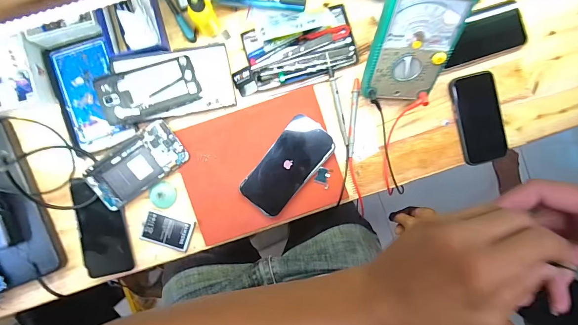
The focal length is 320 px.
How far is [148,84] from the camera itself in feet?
1.633

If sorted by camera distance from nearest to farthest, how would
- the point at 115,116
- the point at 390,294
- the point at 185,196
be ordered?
the point at 390,294 < the point at 115,116 < the point at 185,196

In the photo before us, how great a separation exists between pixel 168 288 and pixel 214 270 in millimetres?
87

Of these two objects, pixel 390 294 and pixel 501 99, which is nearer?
pixel 390 294

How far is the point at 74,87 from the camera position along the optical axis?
0.519 metres

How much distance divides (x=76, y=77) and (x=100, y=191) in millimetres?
188

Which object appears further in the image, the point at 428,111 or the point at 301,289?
the point at 428,111

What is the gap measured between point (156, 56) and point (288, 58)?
0.672ft

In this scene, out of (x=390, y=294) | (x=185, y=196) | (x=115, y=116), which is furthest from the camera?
(x=185, y=196)

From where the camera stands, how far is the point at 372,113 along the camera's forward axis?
534 millimetres

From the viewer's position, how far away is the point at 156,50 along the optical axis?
49.5 cm

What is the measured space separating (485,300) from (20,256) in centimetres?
62.3

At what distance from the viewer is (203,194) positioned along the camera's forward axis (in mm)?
522

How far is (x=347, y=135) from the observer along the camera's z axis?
53.7cm

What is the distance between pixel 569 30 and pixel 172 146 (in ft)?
2.320

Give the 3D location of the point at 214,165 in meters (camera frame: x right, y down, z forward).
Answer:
(-0.121, 0.005, 0.523)

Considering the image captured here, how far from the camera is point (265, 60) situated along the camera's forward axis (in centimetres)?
51.3

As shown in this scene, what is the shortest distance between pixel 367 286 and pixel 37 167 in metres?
0.570

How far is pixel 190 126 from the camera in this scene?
1.700ft

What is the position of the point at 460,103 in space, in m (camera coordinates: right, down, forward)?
(0.290, -0.100, 0.544)

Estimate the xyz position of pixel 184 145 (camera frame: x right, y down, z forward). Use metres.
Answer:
(-0.169, -0.027, 0.518)

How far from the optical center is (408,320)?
20.5 centimetres

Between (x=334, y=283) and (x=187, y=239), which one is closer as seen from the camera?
(x=334, y=283)
